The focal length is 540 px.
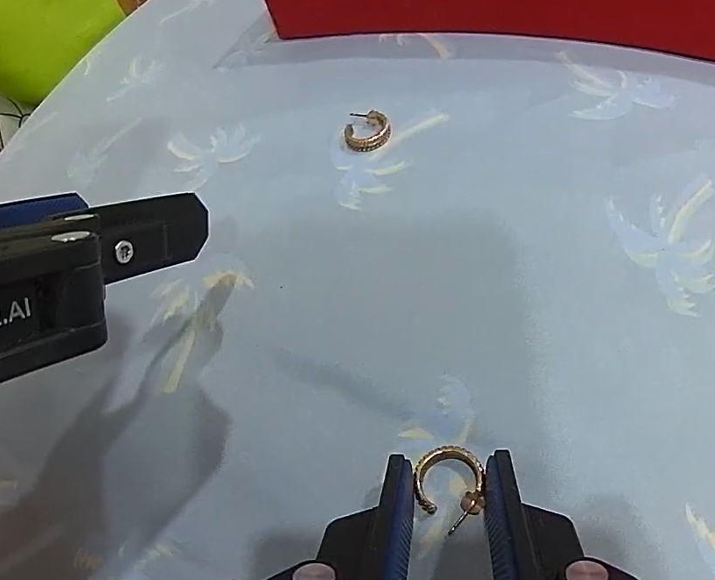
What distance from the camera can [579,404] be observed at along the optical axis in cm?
12.4

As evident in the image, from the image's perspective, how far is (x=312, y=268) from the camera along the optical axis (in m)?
0.171

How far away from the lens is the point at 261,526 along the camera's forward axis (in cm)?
12.9

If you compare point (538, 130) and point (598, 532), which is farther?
point (538, 130)

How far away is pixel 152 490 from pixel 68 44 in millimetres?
373

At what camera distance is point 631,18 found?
0.186 m

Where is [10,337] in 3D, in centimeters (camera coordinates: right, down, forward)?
(-5.6, 0.6, 7.5)

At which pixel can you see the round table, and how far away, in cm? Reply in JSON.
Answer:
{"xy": [712, 320], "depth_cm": 12.4}

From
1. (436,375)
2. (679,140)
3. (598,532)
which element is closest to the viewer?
(598,532)

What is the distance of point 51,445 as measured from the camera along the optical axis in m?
0.163

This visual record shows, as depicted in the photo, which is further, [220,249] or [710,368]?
[220,249]

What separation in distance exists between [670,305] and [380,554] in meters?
0.105

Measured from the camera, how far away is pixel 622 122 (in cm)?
17.4

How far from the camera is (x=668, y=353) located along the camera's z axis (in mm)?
124

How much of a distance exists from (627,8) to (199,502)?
236 mm

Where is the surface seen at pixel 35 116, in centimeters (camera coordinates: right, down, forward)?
(-23.1, -12.5, 32.2)

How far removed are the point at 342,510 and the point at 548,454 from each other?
0.171 ft

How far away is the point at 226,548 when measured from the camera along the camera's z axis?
128mm
